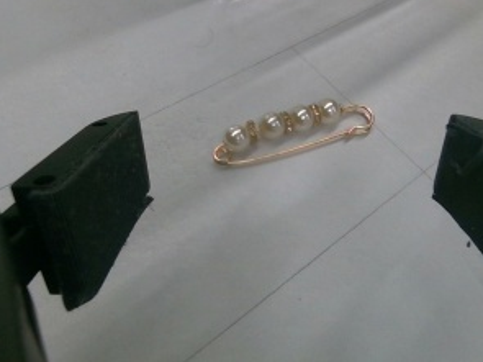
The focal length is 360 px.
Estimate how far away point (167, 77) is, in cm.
17.2
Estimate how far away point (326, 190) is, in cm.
14.7
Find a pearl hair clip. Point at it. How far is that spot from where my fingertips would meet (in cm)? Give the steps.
Where the fingertips would meet: pixel (284, 150), depth ≈ 10.8 cm
Pearl hair clip: pixel (279, 123), depth ≈ 15.3 cm
Ahead = object depth - fingertip depth = 15.3 - 10.8 = 4.5 cm
Right of the fingertips ≈ 0.0 cm
Down from the fingertips ≈ -1.3 cm
Total distance = √(ahead² + right² + down²) = √(4.5² + 0.0² + (-1.3)²) = 4.7 cm
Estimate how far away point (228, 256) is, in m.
0.13
